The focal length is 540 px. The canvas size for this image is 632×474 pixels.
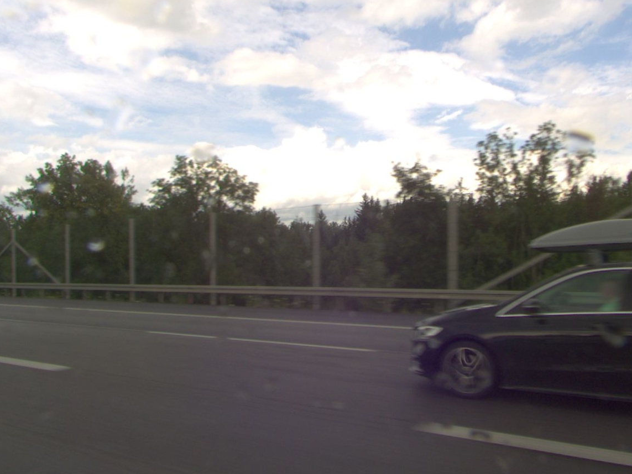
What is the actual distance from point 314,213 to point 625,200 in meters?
48.4

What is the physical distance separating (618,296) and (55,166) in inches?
3013

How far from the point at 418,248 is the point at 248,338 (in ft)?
102

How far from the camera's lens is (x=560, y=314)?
5638 mm

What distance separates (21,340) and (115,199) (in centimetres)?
6439

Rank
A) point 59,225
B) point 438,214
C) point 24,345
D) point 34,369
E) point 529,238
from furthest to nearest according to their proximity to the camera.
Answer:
1. point 59,225
2. point 529,238
3. point 438,214
4. point 24,345
5. point 34,369

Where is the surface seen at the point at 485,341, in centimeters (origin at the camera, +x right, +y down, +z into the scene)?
(195, 116, 614)

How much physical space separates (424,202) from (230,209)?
2128 centimetres

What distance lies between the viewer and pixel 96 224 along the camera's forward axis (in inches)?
2669

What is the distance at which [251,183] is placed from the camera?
58.1 metres

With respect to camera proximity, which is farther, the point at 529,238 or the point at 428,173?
the point at 529,238

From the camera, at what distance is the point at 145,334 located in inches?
490

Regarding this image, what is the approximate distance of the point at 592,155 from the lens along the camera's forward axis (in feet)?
163

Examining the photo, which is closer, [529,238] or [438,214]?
[438,214]

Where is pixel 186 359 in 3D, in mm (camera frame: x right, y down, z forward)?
(-2152, 1957, 9013)

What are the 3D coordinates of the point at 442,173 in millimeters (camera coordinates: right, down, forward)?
(10331, -4973, 44395)

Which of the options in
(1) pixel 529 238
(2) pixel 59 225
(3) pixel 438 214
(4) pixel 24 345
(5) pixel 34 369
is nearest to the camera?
(5) pixel 34 369

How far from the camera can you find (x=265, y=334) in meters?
12.2

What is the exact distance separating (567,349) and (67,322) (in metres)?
14.0

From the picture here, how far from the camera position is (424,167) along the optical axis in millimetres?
45636

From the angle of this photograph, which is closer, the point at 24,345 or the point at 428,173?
the point at 24,345

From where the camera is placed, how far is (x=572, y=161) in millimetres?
54454

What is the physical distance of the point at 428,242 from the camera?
42.8 meters
